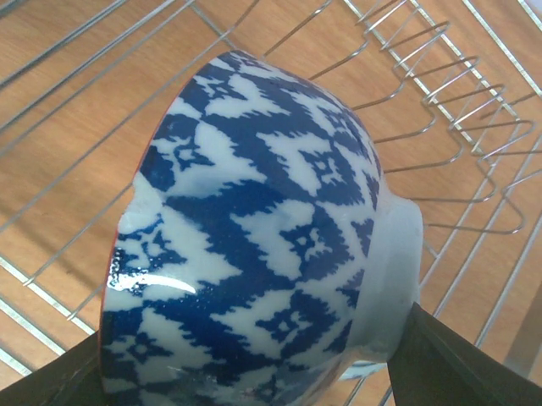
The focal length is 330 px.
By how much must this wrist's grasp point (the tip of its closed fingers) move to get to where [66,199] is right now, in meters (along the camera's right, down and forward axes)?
(-0.132, -0.035, 0.119)

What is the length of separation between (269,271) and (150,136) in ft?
0.668

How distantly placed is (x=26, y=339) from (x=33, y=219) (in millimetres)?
72

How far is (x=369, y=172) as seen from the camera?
0.077 m

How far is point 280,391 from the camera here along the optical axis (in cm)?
6.7

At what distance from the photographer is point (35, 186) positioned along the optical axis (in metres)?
0.209

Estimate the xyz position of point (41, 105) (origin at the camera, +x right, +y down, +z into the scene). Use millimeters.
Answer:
(-149, -62, 216)

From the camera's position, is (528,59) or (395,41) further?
(528,59)

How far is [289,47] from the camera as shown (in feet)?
0.914

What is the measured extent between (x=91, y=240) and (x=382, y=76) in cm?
27.6

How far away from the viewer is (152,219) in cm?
5.7

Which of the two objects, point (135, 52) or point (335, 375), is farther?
point (135, 52)

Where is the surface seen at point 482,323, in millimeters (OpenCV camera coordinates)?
(200, 115, 307)

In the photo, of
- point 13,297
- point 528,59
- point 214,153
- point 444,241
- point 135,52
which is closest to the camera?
point 214,153

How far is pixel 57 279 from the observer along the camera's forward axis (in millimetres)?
207

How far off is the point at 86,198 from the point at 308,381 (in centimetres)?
20.0

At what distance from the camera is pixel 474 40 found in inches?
13.72

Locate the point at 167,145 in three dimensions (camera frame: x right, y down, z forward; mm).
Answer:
(-18, -10, 61)

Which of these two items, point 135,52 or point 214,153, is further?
point 135,52

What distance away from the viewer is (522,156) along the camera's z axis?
350 millimetres

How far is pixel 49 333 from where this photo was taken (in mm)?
202

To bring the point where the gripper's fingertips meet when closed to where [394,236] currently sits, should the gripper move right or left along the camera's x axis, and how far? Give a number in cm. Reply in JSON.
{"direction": "right", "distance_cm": 2.9}

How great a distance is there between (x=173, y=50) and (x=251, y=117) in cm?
21.6

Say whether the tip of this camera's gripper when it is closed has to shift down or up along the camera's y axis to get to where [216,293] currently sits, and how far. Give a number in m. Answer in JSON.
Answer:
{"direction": "up", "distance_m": 0.018}

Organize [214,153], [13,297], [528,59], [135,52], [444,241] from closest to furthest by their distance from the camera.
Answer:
[214,153]
[13,297]
[135,52]
[444,241]
[528,59]

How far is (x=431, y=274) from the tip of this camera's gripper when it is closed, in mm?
249

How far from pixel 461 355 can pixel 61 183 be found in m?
0.233
